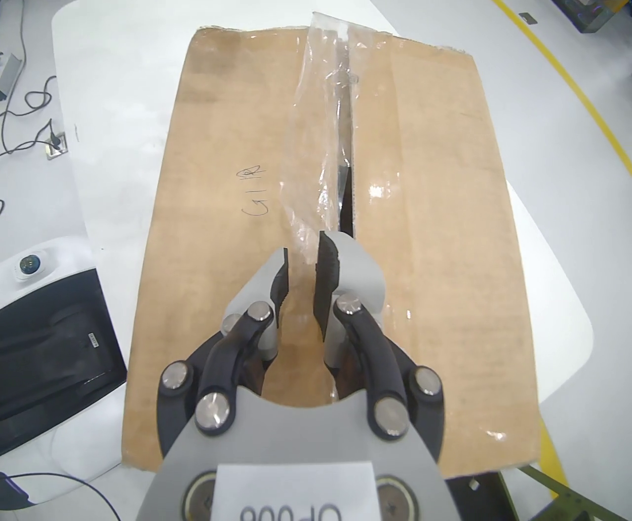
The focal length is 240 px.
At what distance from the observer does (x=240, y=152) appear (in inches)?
6.06

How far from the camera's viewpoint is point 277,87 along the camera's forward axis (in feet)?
0.548

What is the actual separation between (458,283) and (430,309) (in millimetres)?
26

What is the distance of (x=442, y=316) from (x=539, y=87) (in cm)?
193.0

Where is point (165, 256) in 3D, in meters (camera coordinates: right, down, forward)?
(-0.082, 0.001, 0.140)

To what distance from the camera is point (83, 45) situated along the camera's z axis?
379 millimetres

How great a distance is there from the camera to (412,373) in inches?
2.65

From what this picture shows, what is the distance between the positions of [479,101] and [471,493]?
1112mm

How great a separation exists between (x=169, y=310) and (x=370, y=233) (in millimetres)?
124

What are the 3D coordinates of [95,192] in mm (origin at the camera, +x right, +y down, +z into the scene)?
(-292, -87, 321)

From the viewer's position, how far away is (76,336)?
1.941 ft

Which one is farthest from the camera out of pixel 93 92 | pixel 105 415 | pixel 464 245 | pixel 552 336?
pixel 105 415

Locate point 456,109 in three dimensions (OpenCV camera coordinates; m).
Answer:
(0.120, -0.113, 0.175)

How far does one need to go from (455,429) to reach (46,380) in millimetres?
823

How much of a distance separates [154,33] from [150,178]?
0.297 metres

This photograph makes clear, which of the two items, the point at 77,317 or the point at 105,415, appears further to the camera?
the point at 77,317

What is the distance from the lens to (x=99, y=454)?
1.569ft

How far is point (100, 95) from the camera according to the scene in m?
0.357

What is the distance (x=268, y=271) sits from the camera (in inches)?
4.17

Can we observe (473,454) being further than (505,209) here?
No

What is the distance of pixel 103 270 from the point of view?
29.8 centimetres

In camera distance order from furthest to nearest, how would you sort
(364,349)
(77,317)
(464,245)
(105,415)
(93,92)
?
1. (77,317)
2. (105,415)
3. (93,92)
4. (464,245)
5. (364,349)

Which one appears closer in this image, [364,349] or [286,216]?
[364,349]
